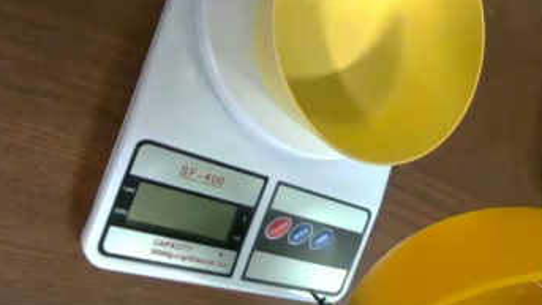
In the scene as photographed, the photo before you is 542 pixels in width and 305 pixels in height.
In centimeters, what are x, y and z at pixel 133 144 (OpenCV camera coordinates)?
(-5.9, -0.3, 23.9)

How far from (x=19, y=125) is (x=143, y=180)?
0.183 ft

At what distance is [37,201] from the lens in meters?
0.24

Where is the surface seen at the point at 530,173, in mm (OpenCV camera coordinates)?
(219, 17, 407)

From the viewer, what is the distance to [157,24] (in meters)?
0.26

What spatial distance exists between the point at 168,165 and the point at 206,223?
3.6 centimetres

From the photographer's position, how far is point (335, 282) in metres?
0.30

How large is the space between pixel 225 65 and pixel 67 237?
0.11 metres

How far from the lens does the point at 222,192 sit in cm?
26.1

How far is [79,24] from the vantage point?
0.25 metres

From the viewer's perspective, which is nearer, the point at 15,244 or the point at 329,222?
the point at 15,244

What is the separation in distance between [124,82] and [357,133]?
115 millimetres

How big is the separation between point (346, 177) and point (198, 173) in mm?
86

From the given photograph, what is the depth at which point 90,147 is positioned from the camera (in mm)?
252

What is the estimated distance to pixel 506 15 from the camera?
1.240 ft

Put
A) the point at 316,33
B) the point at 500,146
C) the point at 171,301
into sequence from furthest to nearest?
the point at 500,146 → the point at 171,301 → the point at 316,33

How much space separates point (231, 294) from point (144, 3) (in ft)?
0.52

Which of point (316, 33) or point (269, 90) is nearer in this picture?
point (269, 90)

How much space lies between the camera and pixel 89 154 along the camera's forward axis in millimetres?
253

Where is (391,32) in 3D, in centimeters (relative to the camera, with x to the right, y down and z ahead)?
(6.5, -6.5, 27.2)

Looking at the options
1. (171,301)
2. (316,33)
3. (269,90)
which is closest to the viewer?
(269,90)

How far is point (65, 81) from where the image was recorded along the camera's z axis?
24.5 centimetres
